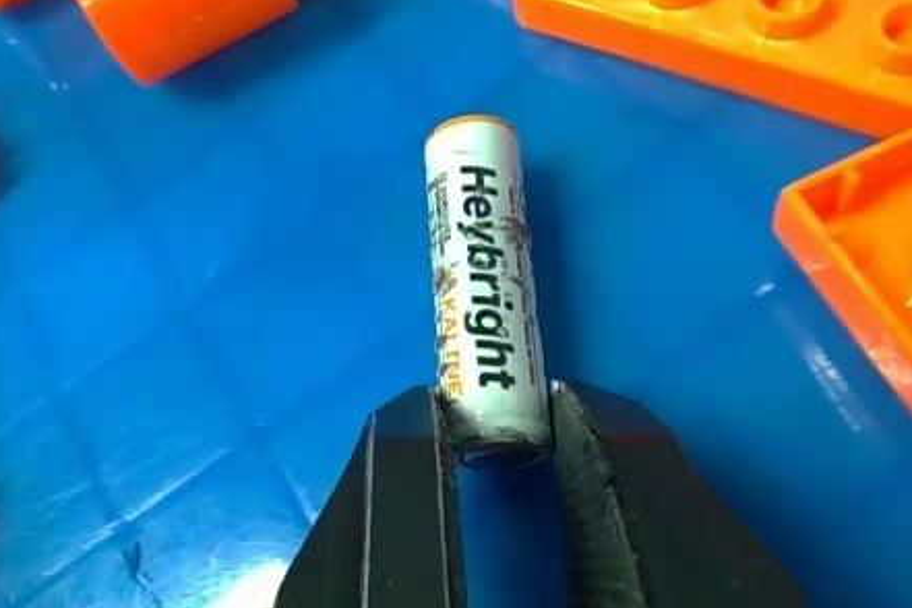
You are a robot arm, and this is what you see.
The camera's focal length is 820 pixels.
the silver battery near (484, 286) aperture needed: 1.3 centimeters.
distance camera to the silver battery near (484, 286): 10.3 centimeters.
